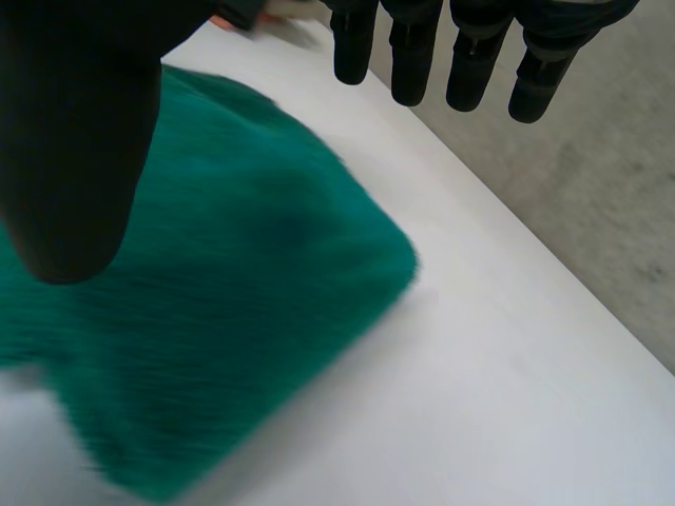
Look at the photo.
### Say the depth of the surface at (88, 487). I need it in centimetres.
12.8 cm

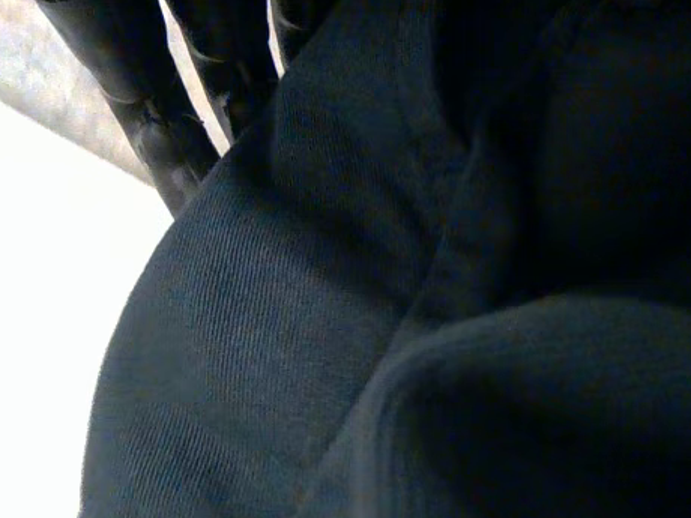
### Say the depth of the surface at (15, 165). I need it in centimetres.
47.5 cm

